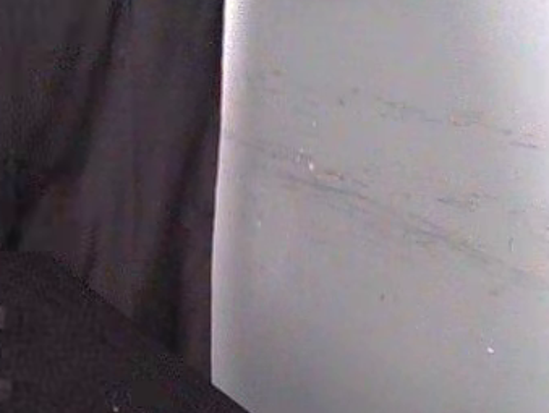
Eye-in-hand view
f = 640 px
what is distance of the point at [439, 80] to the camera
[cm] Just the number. 78.9
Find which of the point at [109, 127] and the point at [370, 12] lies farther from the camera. point at [109, 127]
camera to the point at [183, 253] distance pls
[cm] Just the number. 99.1
